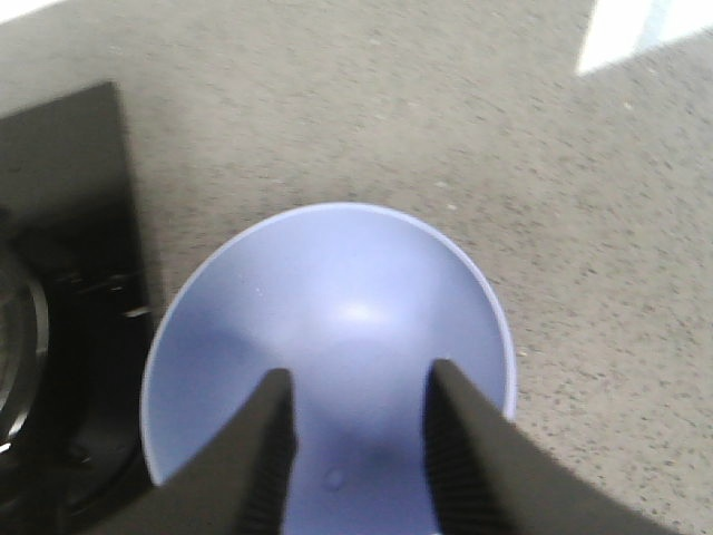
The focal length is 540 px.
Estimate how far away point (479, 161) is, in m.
0.329
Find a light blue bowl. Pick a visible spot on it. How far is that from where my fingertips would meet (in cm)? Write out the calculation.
Where the fingertips would meet: pixel (364, 404), depth ≈ 11.7 cm
Light blue bowl: pixel (345, 294), depth ≈ 28.6 cm
Ahead = object depth - fingertip depth = 28.6 - 11.7 = 16.9 cm
Right of the fingertips ≈ -0.9 cm
Down from the fingertips ≈ -1.1 cm
Total distance = √(ahead² + right² + down²) = √(16.9² + (-0.9)² + (-1.1)²) = 17.0 cm
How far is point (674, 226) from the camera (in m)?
0.295
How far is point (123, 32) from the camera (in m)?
0.421
